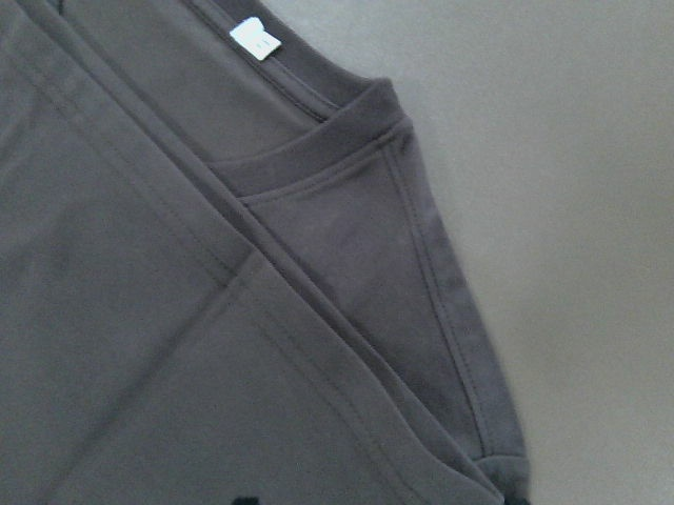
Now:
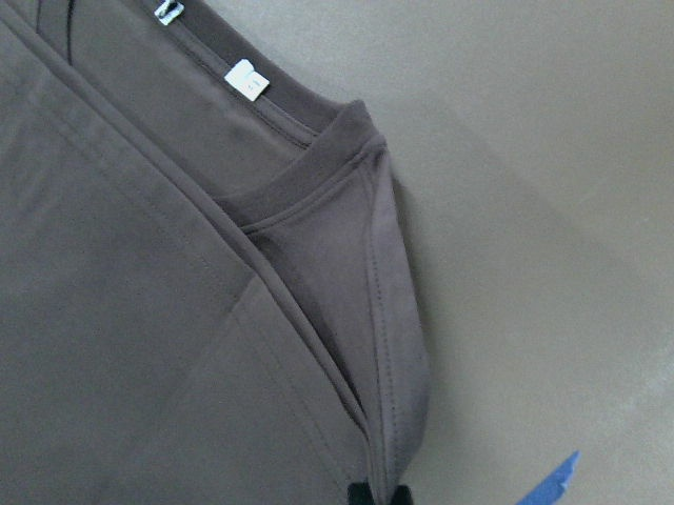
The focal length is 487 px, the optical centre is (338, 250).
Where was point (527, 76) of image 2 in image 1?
[637, 114]
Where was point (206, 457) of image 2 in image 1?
out of view
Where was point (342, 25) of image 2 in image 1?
[430, 43]
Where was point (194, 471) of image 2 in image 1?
out of view
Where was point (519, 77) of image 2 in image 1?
[629, 114]
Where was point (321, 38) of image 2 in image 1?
[406, 54]
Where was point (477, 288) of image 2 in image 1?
[573, 351]
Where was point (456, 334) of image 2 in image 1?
[546, 403]
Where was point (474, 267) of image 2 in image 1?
[570, 326]
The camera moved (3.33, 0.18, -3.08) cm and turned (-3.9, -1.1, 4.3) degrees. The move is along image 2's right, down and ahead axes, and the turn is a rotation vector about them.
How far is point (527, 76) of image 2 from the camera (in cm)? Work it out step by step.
Same point in image 1: (637, 114)
Lens distortion: small
With the camera's turn undone = (637, 114) rotated by (3.9, 1.1, -4.3) degrees = (645, 52)
Shift in x = 645 - 527 = 118 px
Pixels from centre = 645 - 338 = 307 px
Depth = (focal length * move right - pixels from centre * move ahead) / shift = (487 * 3.33 - 307 * (-3.08)) / 118 = (1621.71 - (-945.56)) / 118 = 2567.27 / 118 = 21.8 cm
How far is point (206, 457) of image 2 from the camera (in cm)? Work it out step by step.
Same point in image 1: out of view, so can't triangulate
Depth ~ 22.4 cm
